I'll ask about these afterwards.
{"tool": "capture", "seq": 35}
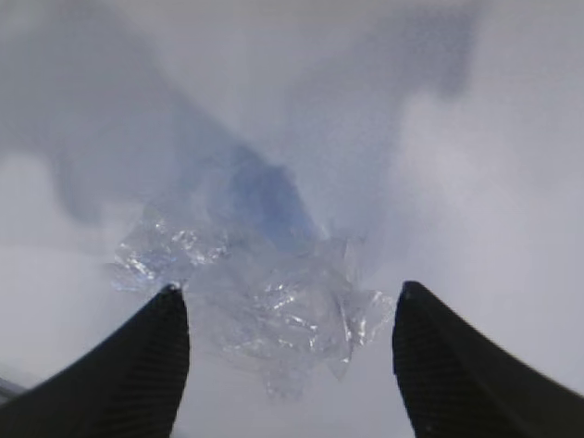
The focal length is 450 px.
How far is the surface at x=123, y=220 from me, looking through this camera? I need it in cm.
14.4 cm
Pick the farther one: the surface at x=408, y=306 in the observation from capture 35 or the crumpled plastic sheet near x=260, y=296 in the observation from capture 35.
The crumpled plastic sheet near x=260, y=296 in the observation from capture 35
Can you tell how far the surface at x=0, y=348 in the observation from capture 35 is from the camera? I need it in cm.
15.4 cm
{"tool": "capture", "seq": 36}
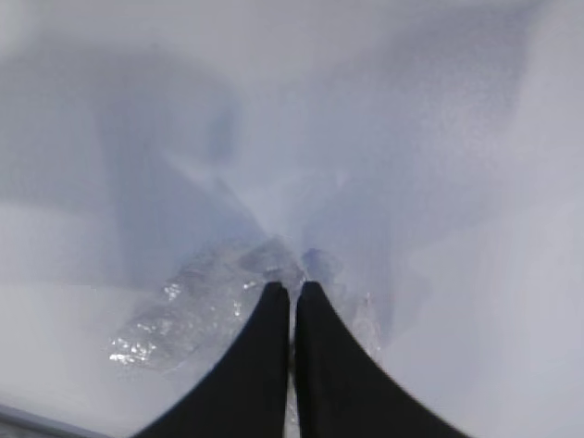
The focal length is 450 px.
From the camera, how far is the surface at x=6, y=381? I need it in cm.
13.5 cm
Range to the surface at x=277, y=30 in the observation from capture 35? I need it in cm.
12.9 cm
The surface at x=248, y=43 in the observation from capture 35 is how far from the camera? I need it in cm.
12.9 cm
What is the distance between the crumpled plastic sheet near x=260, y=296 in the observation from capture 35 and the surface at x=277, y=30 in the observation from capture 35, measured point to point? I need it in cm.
9.1 cm
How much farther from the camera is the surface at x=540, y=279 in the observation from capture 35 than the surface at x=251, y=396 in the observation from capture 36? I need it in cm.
12.2 cm
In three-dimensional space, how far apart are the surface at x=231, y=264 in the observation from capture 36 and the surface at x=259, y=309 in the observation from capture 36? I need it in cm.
3.0 cm
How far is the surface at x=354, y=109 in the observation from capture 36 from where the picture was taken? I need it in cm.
11.3 cm
